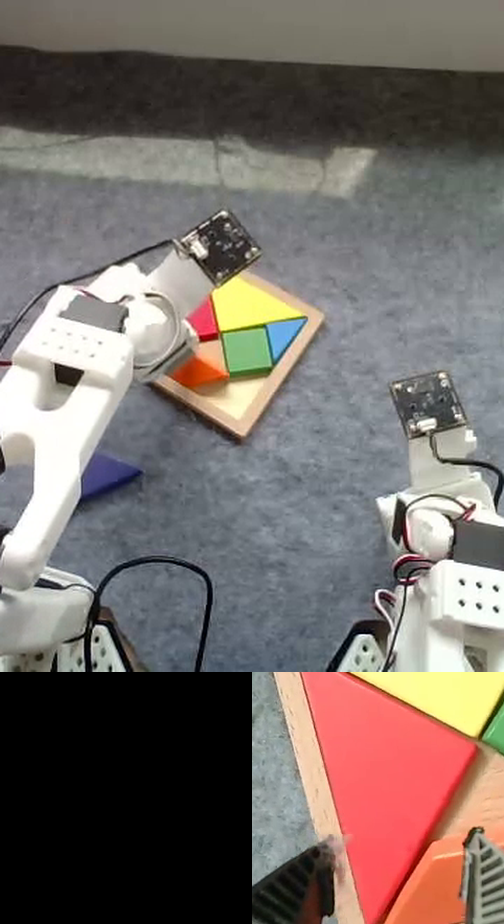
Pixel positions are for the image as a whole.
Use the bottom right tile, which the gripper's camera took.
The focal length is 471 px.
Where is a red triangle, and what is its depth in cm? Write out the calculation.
Pixel: (387, 773)
Edge pixels: (331, 789), (477, 751)
Size in the image = √((477 − 331)² + (789 − 751)²) = 151 px
Actual size ≈ 4.8 cm
Depth = focal length × actual size / size in the image = 471 × 4.8 / 151 = 15.0 cm
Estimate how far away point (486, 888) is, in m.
0.103
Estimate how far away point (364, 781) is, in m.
0.153
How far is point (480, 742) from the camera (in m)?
0.143
